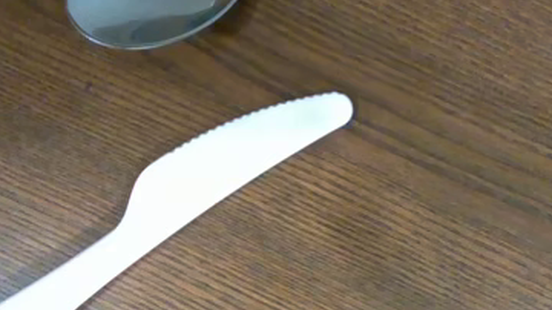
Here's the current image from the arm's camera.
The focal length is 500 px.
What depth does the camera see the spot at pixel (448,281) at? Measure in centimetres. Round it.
About 15 centimetres.

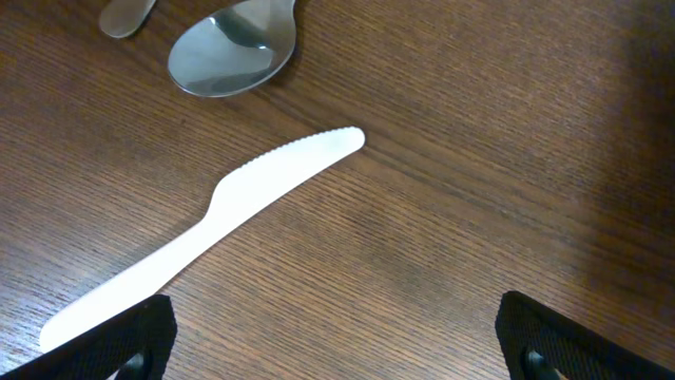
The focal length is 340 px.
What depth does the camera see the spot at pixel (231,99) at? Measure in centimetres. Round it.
About 17 centimetres.

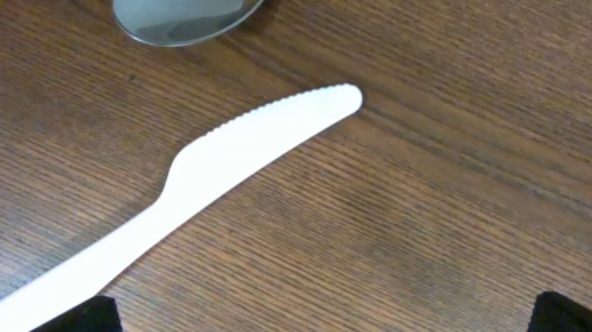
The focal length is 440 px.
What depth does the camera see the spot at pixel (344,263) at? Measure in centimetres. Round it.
About 16 centimetres.

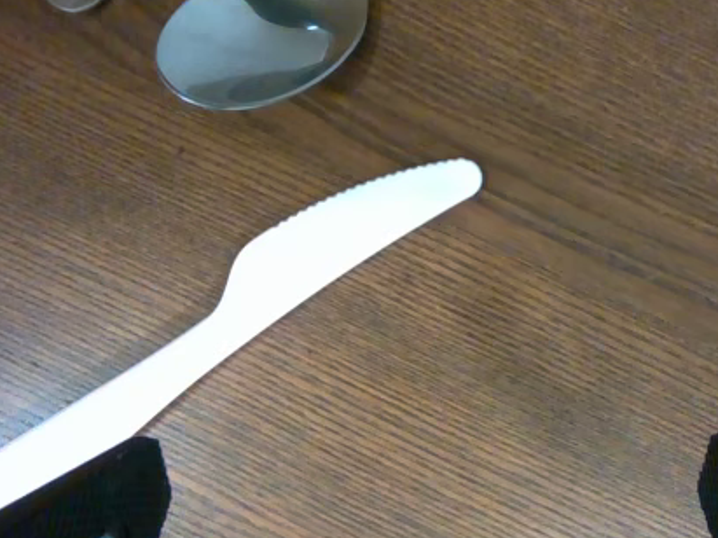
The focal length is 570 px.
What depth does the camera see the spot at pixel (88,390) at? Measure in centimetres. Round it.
About 17 centimetres.

